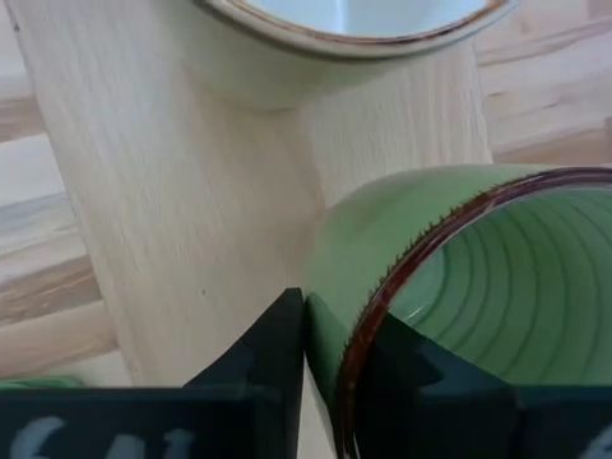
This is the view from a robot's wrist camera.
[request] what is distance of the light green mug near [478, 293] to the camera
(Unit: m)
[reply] It's 0.14 metres away.
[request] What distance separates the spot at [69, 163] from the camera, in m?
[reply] Looks like 0.17 metres.
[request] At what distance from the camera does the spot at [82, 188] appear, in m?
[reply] The spot at [82, 188] sits about 0.17 metres away.
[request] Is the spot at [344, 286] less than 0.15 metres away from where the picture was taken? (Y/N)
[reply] Y
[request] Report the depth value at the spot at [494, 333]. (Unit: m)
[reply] Somewhere near 0.13 metres.
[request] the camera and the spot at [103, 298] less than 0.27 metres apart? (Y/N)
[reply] Y
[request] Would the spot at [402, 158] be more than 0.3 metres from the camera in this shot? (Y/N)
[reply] N
